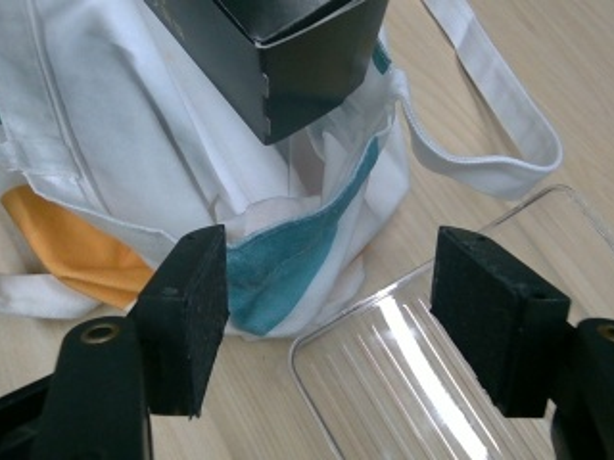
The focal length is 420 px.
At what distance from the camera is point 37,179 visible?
18.8 cm

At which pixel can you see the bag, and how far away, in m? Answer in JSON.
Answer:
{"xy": [127, 163], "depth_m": 0.222}

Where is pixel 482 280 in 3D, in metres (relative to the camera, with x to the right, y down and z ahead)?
(0.034, 0.010, 0.081)

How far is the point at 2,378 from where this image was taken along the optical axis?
0.658 feet

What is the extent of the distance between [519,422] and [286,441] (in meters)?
0.128

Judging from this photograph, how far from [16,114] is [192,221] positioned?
108 mm

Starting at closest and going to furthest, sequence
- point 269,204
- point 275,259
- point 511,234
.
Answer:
1. point 275,259
2. point 269,204
3. point 511,234

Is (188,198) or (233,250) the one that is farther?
(188,198)

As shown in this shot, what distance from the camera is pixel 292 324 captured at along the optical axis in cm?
18.2

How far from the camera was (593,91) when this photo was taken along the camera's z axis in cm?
33.6

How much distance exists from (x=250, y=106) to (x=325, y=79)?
0.084 feet

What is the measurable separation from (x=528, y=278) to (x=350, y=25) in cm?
8.2

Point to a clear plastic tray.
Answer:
(425,382)

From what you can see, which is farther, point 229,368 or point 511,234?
point 511,234

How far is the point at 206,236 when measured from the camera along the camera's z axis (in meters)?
0.093

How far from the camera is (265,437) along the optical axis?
209 millimetres

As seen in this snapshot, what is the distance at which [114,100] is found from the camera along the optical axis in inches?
9.32

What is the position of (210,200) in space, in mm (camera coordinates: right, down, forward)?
(-54, -16, 229)

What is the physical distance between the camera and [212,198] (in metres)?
0.231
